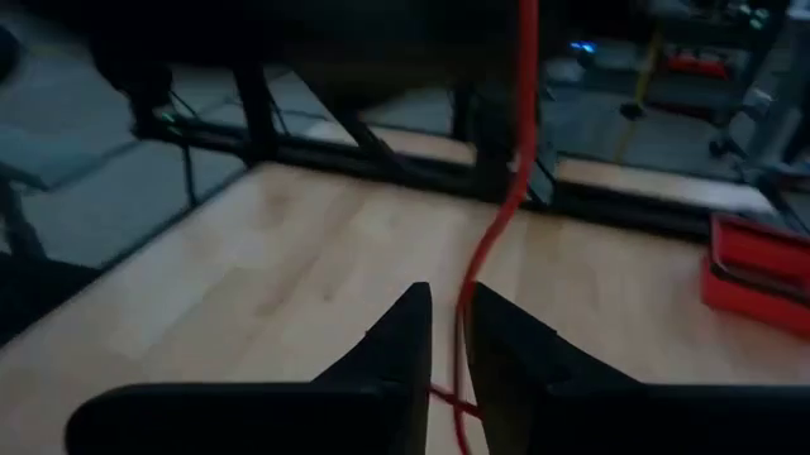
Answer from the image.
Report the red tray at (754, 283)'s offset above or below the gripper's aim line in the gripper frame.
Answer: It's 124 mm down.
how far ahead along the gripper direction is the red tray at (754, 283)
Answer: That'd be 239 mm.
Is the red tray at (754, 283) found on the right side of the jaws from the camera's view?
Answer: yes
